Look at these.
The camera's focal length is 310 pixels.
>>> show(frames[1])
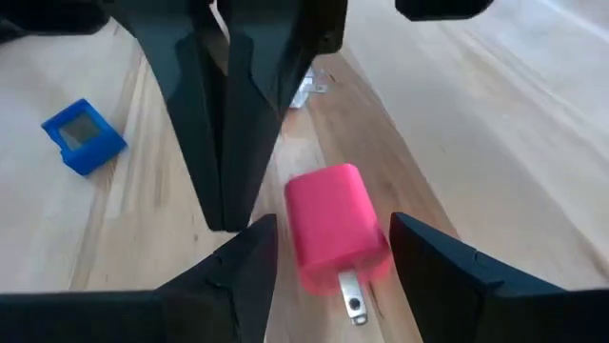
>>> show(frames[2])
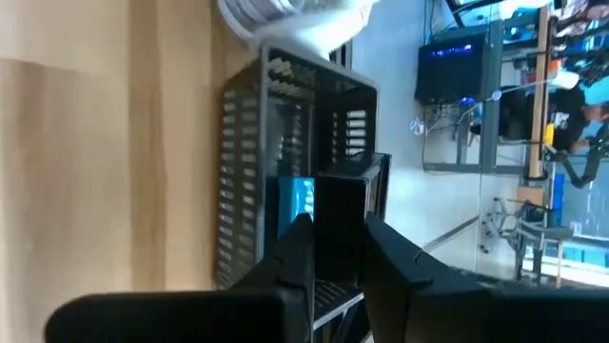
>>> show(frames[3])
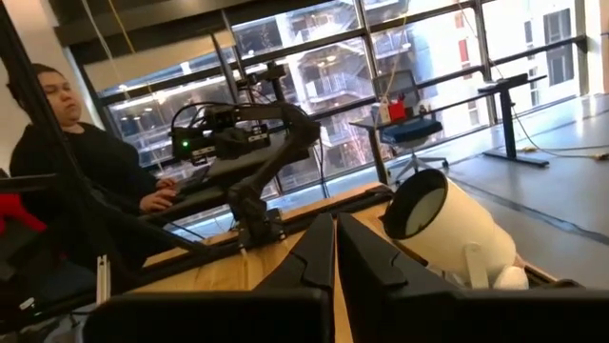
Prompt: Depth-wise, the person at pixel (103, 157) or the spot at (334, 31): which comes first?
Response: The person at pixel (103, 157).

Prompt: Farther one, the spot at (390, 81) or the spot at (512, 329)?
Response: The spot at (390, 81).

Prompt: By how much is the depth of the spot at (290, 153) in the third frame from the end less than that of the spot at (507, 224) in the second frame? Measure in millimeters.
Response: 3871 millimeters.

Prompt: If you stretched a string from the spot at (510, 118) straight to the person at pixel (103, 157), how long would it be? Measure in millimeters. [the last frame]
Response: About 3335 millimeters.

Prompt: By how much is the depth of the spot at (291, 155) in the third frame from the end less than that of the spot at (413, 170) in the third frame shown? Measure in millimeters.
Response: 3294 millimeters.

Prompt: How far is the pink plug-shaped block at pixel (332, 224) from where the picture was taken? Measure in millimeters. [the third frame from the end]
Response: About 106 millimeters.

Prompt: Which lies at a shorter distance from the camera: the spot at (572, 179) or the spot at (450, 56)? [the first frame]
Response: The spot at (572, 179).

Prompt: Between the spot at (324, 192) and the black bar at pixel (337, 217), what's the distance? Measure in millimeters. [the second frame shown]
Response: About 8 millimeters.

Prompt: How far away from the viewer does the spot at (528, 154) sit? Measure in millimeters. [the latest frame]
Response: About 3069 millimeters.

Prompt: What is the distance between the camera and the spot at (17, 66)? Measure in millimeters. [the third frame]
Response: About 603 millimeters.

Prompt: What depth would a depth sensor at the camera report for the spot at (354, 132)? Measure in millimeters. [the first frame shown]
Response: About 175 millimeters.

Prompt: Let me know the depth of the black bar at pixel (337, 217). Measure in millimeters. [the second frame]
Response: About 90 millimeters.

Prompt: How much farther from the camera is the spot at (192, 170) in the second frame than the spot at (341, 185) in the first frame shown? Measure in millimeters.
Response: 57 millimeters.

